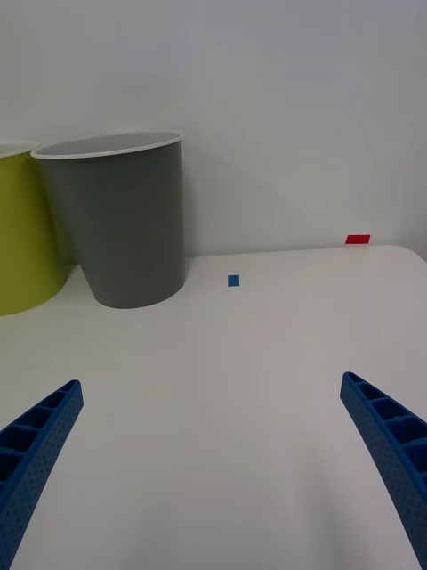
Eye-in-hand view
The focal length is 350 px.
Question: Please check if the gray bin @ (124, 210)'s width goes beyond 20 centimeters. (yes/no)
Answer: No

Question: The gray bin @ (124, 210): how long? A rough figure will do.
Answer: 27 centimeters

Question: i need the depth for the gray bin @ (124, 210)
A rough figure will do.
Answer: 44 centimeters

